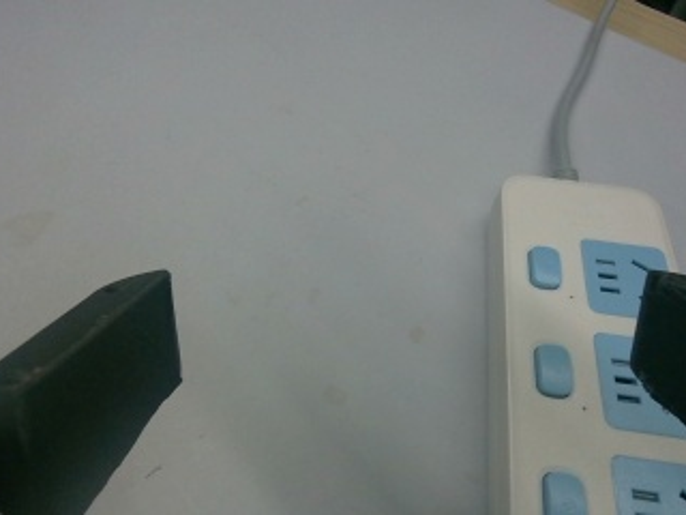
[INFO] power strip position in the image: (597, 355)
